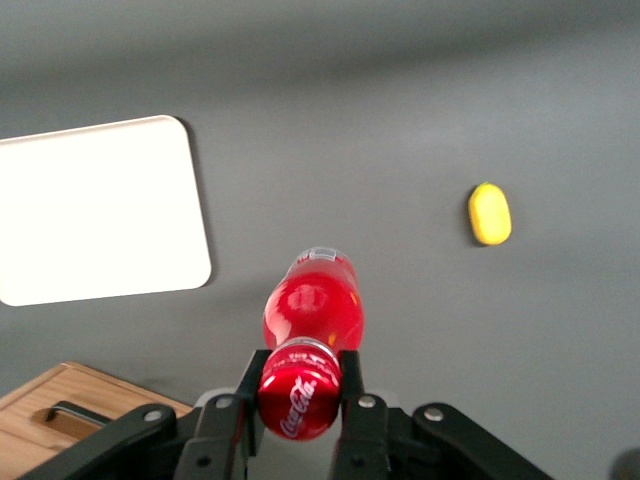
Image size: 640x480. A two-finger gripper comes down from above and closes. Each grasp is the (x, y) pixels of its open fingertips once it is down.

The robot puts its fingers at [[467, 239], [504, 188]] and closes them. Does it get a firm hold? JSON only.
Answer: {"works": true}

